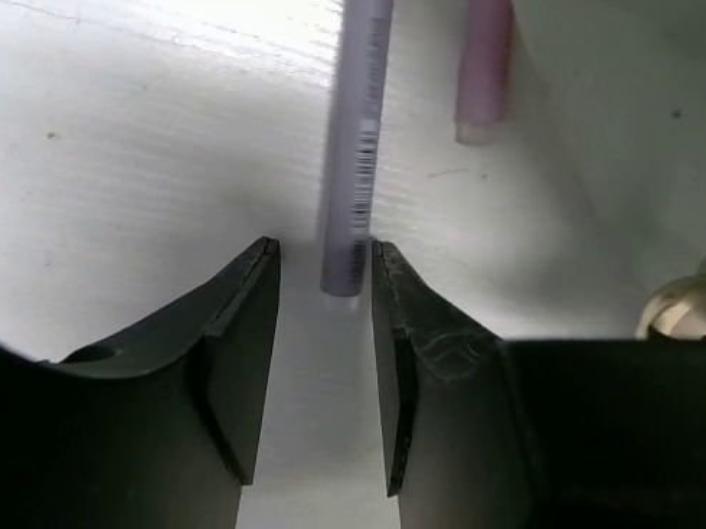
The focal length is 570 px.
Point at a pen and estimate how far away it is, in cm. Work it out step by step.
Position in the image: (369, 9)
Edge pixels: (339, 63), (385, 67)
Size in the image = √((385 − 339)² + (67 − 63)²) = 46 px
Real size ≈ 1.2 cm
Depth = focal length × real size ÷ size in the image = 570 × 1.2 ÷ 46 = 14.9 cm
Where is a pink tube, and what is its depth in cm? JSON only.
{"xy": [484, 67], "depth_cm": 14.1}
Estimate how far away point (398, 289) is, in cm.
10.6
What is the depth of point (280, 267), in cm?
14.1
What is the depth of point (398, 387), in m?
0.060
